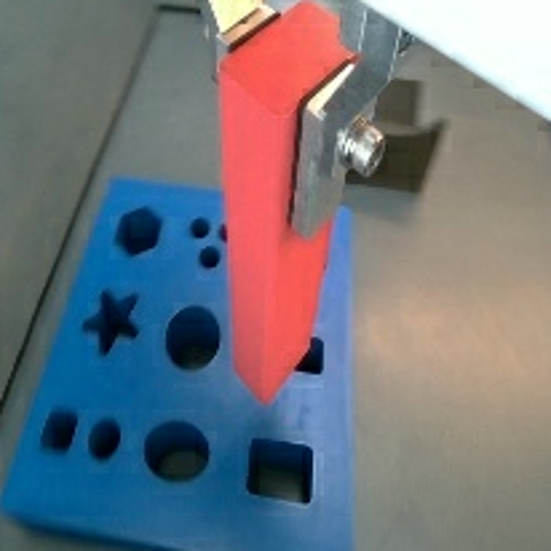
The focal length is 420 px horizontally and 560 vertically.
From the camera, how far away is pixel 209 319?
34.3 cm

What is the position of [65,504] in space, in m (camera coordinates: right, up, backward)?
(-0.137, -0.112, -0.267)

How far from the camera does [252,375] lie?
0.22 metres

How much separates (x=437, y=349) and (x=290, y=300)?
251 mm

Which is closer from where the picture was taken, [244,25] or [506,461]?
[244,25]

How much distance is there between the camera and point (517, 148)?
511 millimetres

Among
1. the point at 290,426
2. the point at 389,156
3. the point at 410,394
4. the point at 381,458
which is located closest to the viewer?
the point at 290,426

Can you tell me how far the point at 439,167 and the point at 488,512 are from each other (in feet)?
0.93

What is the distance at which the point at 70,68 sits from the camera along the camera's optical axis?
18.04 inches

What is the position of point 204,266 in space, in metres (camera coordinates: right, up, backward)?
(-0.064, 0.006, -0.372)

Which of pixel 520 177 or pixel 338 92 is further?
pixel 520 177

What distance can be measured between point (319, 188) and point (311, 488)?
0.20 m

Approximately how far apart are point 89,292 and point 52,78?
0.709 ft

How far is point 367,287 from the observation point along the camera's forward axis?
0.41m

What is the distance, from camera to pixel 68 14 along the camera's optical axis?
46.5 centimetres

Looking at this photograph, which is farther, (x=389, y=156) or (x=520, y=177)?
(x=520, y=177)

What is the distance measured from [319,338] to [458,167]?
275 millimetres

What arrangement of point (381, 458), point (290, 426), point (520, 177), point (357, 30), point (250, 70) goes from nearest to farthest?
point (357, 30), point (250, 70), point (290, 426), point (381, 458), point (520, 177)

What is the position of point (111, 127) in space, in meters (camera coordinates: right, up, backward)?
(-0.202, 0.137, -0.498)

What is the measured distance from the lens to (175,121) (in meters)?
0.51

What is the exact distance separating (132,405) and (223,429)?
2.66 inches

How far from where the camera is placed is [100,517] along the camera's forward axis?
0.27 metres

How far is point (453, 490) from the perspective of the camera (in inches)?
13.18
